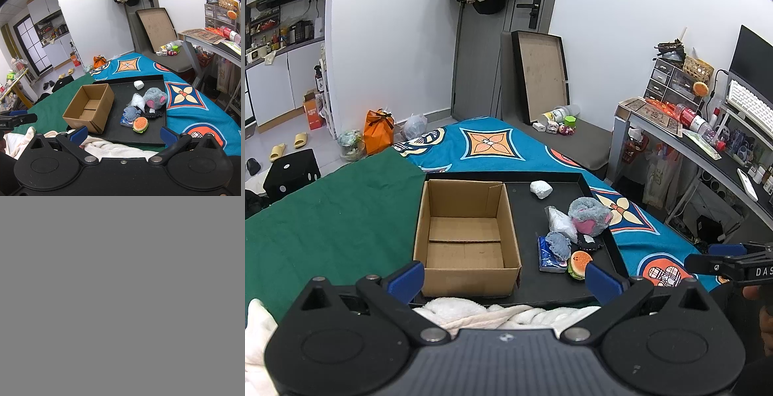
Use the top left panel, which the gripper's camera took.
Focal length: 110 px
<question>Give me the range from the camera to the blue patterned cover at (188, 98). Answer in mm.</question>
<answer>425 millimetres.</answer>
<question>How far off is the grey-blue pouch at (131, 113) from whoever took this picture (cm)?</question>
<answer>40.6 centimetres.</answer>
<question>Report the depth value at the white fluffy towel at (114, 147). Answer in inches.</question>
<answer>13.7 inches.</answer>
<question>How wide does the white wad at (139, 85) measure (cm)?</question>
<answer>4.3 centimetres.</answer>
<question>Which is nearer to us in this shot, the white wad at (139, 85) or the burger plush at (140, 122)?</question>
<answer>The burger plush.</answer>
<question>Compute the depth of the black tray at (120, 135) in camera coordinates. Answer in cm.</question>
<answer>39.5 centimetres.</answer>
